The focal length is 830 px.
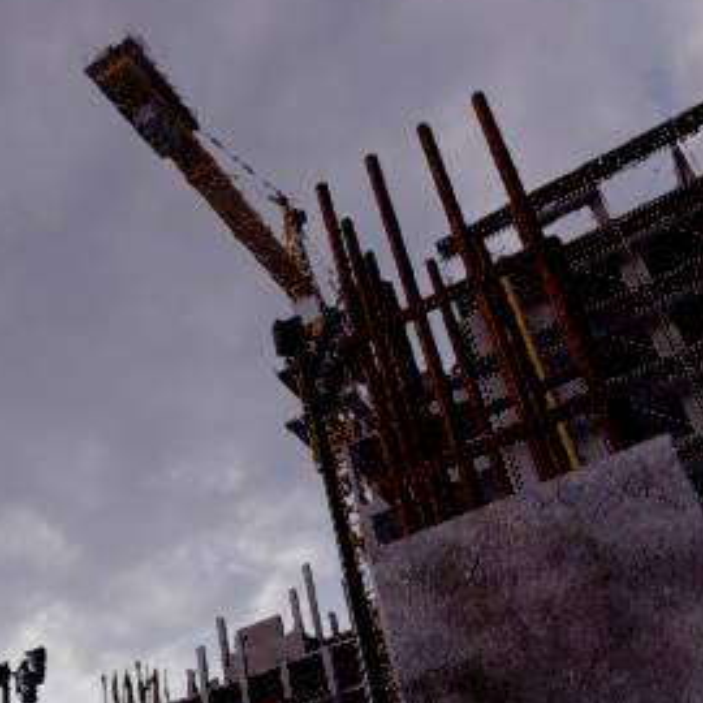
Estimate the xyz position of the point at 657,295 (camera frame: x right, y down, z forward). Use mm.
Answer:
(13767, -2076, 39717)

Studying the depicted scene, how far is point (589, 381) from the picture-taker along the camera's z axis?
1703 millimetres

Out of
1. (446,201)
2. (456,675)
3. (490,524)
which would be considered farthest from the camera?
(446,201)

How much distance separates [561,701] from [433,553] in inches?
14.7

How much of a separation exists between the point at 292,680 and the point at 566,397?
41580 mm

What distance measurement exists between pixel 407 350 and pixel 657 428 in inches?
1609

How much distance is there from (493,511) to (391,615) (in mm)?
277

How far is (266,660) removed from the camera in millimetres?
70380

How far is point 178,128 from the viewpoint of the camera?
5497cm

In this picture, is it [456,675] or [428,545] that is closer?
[456,675]

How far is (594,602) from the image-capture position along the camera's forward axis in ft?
4.55

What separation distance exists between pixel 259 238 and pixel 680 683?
204 feet

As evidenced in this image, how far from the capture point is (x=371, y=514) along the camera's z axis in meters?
40.7

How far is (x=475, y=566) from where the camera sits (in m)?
1.52

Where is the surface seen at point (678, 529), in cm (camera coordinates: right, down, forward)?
(55, 31, 140)

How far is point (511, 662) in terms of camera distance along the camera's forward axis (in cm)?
139

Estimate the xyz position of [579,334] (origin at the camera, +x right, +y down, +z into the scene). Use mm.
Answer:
(463, -17, 1770)

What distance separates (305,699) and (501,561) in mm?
71602

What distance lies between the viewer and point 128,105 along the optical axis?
5318cm

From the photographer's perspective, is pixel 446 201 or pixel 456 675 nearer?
pixel 456 675

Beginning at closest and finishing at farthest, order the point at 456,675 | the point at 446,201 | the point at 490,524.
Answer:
1. the point at 456,675
2. the point at 490,524
3. the point at 446,201

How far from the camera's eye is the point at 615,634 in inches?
52.9
